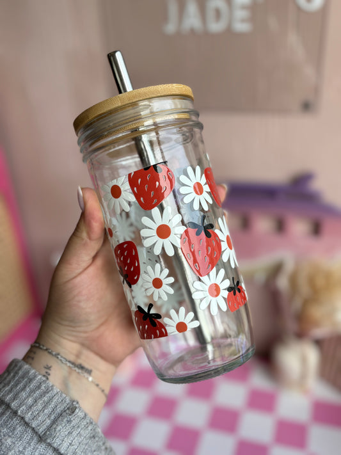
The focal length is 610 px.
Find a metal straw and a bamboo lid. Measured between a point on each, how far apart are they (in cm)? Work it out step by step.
Metal straw: at (151, 160), depth: about 40.3 cm
Bamboo lid: at (128, 100), depth: about 37.4 cm
Gap in the image plane: about 3.6 cm
Depth gap = 40.3 - 37.4 = 2.9 cm
Distance = sqrt(gap in the image plane^2 + depth gap^2) = sqrt(3.6^2 + 2.9^2) = 4.6 cm
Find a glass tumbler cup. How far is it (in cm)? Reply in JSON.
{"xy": [168, 230], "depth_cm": 38.8}
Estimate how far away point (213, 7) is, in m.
0.603
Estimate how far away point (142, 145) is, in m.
0.404
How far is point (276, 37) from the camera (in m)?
0.602
